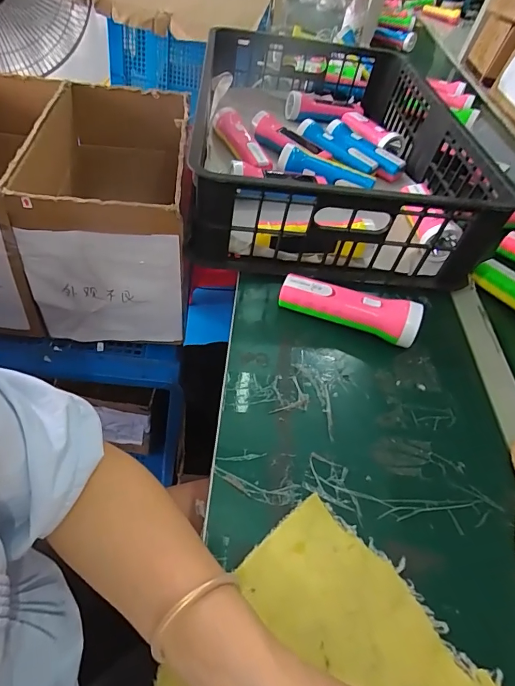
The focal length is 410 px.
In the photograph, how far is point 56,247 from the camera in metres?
0.513

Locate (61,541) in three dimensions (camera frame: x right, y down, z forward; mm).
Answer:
(-135, 135, 278)

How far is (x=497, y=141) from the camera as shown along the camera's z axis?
1182mm

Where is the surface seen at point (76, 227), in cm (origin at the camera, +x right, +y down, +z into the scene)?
(-22.4, -14.4, 49.2)

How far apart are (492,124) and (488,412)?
105.9 centimetres

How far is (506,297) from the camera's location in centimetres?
59.9

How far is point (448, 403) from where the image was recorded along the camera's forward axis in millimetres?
473

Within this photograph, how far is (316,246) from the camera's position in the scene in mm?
566

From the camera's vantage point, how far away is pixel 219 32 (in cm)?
80.0

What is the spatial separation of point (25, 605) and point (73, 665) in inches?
2.98

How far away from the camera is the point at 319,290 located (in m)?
0.506

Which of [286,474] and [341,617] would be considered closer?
[341,617]

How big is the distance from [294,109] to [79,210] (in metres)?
0.557

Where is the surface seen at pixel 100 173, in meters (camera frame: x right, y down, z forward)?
(-0.316, -0.342, 0.799)

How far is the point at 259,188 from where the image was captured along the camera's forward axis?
45.6cm

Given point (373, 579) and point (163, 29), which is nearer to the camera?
point (373, 579)

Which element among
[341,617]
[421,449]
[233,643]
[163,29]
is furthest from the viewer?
[163,29]

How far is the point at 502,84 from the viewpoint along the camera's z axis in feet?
3.742

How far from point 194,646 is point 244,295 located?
392 millimetres

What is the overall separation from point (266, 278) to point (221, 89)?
504 millimetres

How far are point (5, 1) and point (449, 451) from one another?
0.962m

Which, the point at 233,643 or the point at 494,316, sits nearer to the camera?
the point at 233,643

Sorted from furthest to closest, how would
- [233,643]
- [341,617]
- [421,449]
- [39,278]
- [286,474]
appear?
[39,278] > [421,449] > [286,474] > [341,617] > [233,643]
